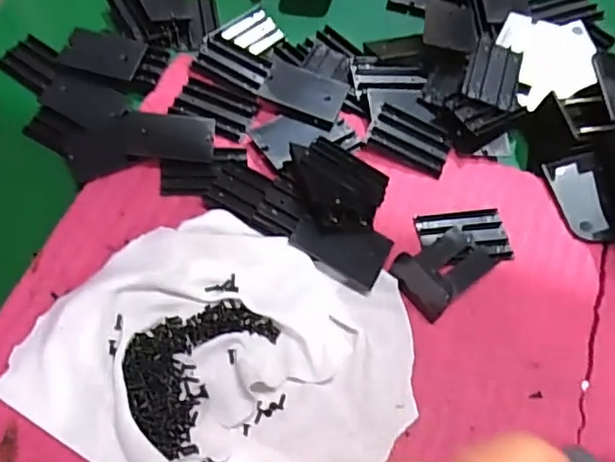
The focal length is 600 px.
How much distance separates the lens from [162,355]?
0.316 metres

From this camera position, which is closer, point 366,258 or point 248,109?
point 366,258

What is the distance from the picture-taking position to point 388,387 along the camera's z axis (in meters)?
0.328

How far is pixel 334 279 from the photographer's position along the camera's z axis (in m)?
0.348

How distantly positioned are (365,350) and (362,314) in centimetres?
2.2

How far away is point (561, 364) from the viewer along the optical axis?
350 millimetres

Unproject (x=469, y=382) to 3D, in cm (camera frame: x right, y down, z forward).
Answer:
(8.9, 8.4, 33.9)

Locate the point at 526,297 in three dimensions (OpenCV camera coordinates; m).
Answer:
(0.129, 0.039, 0.367)

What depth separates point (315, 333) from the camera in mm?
330

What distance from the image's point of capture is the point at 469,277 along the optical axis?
361mm

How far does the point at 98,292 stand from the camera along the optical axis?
32.3cm

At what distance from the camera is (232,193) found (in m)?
0.361

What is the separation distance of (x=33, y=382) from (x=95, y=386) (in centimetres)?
3.3

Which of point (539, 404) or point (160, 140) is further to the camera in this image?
point (160, 140)

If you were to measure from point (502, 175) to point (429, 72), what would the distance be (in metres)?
0.090

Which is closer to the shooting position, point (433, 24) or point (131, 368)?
point (131, 368)

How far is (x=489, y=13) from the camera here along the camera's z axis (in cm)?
45.7

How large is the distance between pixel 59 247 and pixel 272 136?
15.0 cm

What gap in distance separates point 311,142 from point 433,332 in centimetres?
13.6

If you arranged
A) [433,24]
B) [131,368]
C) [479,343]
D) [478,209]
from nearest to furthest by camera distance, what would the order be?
[131,368] → [479,343] → [478,209] → [433,24]

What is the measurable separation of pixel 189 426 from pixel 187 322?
57mm

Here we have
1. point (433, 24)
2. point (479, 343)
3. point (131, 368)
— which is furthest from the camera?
point (433, 24)

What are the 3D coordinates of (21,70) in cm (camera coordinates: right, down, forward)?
(-20.0, -11.2, 40.3)
